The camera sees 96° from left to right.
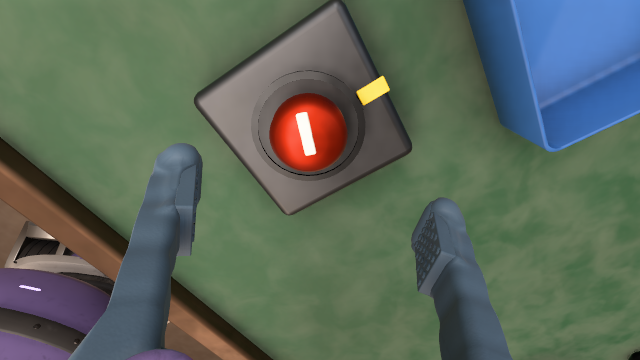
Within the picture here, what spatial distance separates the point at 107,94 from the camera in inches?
9.31

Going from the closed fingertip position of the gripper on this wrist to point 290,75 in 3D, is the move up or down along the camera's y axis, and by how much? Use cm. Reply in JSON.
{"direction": "up", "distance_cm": 8.0}

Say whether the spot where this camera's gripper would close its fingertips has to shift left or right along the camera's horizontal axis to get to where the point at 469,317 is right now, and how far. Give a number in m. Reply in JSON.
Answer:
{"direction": "right", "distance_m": 0.044}

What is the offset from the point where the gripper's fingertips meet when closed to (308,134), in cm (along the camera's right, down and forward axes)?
(-0.6, -3.8, 5.6)

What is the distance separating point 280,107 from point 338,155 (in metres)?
0.053

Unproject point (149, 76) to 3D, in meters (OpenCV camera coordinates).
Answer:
(-0.136, -0.082, 0.231)

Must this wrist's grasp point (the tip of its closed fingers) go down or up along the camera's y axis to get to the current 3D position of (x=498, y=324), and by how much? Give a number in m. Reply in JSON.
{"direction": "down", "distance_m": 0.033}

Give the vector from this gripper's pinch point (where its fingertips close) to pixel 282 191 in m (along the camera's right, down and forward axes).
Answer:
(-0.030, 0.002, 0.116)

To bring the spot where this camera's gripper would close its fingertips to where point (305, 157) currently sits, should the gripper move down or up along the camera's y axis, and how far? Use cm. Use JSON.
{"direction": "up", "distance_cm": 2.4}

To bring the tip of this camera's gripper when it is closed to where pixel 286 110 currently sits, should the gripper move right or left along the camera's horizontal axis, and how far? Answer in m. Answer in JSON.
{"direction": "left", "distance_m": 0.020}

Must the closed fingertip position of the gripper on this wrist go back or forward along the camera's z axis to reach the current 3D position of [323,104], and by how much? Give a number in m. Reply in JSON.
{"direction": "forward", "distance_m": 0.059}

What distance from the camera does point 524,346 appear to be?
1.400ft

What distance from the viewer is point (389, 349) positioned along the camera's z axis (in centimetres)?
42.0

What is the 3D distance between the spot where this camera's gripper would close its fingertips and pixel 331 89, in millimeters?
102

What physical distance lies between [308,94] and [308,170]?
2.12 inches

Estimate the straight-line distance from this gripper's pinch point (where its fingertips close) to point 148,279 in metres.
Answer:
0.079

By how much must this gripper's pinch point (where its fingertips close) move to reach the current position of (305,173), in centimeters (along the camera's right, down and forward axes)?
(-1.0, -1.3, 10.2)

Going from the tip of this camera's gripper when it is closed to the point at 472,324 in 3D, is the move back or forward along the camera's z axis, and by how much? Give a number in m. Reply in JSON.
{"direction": "back", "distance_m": 0.056}

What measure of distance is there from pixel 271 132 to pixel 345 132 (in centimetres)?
5.2

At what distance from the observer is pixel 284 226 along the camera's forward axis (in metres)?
0.307
